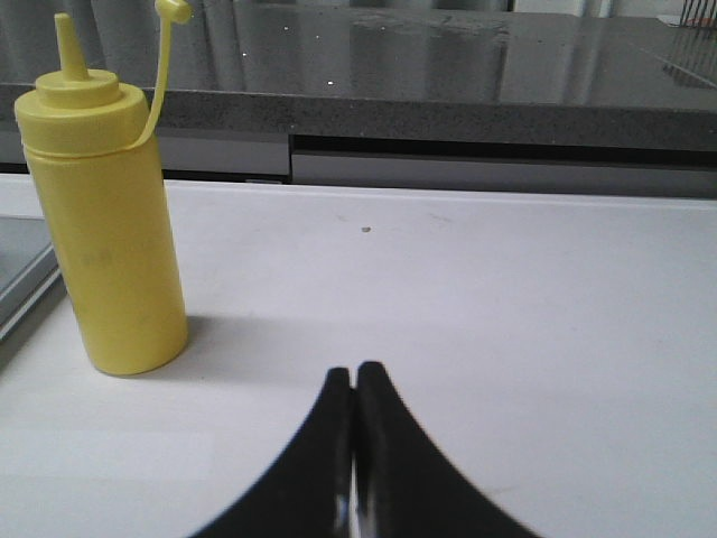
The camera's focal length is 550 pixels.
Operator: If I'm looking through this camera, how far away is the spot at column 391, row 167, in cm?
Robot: 58.2 cm
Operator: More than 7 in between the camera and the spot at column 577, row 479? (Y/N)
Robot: Y
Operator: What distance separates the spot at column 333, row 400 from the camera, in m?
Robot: 0.096 m
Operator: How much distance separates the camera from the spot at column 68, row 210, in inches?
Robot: 11.1 in
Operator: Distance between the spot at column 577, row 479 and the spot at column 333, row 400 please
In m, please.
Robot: 0.241 m
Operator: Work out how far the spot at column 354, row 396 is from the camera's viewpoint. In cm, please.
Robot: 9.9 cm
